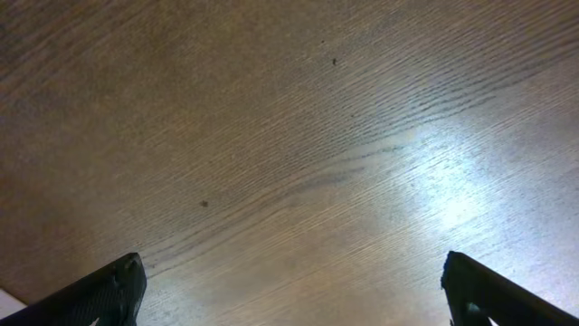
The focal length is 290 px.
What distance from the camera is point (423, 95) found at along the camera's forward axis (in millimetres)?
215

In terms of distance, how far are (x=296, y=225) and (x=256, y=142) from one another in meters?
0.081

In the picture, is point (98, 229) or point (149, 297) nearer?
point (98, 229)

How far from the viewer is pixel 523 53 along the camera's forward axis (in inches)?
8.26

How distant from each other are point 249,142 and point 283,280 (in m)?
0.139

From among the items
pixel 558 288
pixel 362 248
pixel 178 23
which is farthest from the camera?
pixel 558 288

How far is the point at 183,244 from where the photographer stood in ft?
0.813

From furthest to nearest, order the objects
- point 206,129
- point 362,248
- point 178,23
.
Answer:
1. point 362,248
2. point 206,129
3. point 178,23

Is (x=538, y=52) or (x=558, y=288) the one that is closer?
(x=538, y=52)

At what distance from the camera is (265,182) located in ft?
0.759

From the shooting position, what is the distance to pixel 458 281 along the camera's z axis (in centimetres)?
8.6

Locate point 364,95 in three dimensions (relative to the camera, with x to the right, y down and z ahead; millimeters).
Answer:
(56, -48, 211)

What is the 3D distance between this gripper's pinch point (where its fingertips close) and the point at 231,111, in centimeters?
13.8

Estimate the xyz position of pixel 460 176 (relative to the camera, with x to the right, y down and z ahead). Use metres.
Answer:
(0.146, 0.012, 0.246)

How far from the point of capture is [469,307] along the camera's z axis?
0.081m

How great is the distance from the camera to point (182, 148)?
0.214m

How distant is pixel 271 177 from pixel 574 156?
0.259m

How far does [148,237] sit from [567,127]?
35.4 cm

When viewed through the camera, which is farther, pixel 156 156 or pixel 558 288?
pixel 558 288

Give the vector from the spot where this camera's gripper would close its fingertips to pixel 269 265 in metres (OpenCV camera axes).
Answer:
(-0.016, 0.059, 0.170)

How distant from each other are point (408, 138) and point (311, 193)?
0.087 metres

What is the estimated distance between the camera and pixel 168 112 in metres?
0.203

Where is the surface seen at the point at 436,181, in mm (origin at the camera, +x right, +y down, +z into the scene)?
(126, 17, 246)

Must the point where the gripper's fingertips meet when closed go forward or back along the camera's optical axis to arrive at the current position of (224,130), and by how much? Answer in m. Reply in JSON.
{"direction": "forward", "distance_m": 0.117}

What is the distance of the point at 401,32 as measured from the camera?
0.645ft

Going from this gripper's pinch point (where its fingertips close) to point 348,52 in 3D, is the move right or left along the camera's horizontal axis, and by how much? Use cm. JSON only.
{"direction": "right", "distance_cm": 4.2}

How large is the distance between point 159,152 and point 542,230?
13.81 inches
